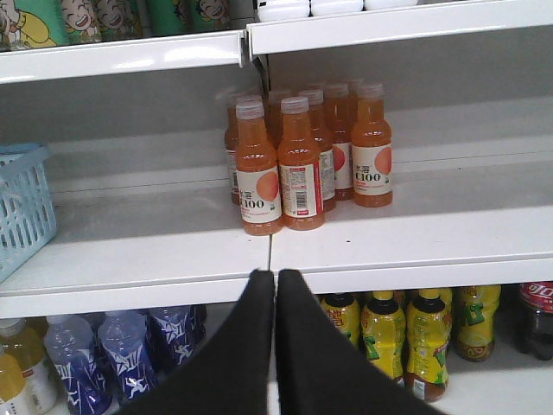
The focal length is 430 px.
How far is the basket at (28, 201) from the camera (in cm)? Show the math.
Physical span ≈ 18.3 cm
Edges: (28, 143), (28, 258)
Apparent span = 258 − 143 = 115 px
Distance = focal length × physical span / apparent span = 430 × 18.3 / 115 = 68.4 cm
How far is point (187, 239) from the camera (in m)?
0.67
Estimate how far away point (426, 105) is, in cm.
81.2
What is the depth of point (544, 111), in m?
0.81
